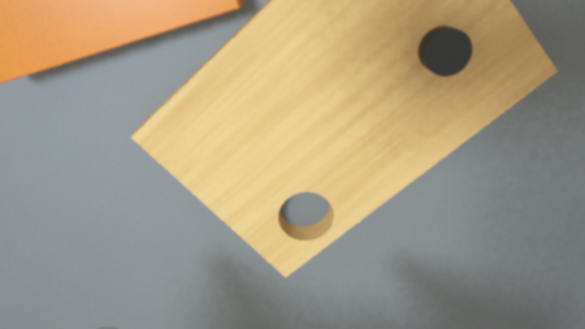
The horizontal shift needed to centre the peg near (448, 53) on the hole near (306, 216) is 79 mm.
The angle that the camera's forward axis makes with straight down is 23 deg.
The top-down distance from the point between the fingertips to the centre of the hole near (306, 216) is 24 mm.
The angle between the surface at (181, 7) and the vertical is 90 deg.
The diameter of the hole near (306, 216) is 22 mm.
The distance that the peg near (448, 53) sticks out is 7 mm.
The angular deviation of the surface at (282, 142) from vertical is 90 deg.
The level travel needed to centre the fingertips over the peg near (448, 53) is 97 mm.
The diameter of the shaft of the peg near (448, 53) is 16 mm.
